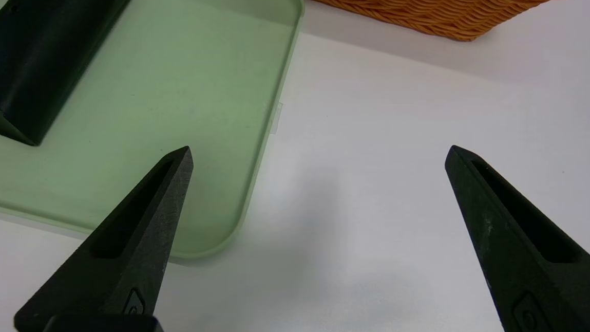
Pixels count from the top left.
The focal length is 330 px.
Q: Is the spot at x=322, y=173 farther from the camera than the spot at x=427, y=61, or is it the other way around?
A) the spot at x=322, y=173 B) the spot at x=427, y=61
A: B
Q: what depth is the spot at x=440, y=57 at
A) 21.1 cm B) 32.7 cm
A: B
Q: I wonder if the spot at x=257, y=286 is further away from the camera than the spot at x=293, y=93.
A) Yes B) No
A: B
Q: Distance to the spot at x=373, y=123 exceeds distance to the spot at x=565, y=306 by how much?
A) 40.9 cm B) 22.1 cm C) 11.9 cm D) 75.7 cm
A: B
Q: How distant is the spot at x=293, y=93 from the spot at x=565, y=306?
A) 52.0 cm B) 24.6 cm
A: B
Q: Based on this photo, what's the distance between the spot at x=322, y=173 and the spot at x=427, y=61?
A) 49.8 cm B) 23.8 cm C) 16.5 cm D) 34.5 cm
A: C
